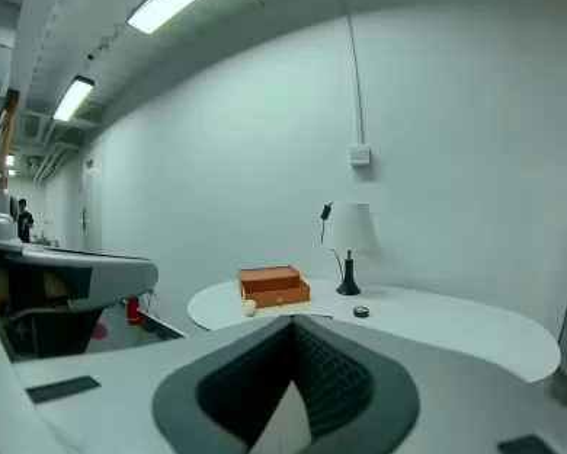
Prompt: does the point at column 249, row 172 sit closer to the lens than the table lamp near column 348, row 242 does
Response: no

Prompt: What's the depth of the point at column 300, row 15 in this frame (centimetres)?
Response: 92.8 cm

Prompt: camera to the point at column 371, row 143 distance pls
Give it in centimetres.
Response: 86.6 cm

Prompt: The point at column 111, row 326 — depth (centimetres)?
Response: 211.3 cm

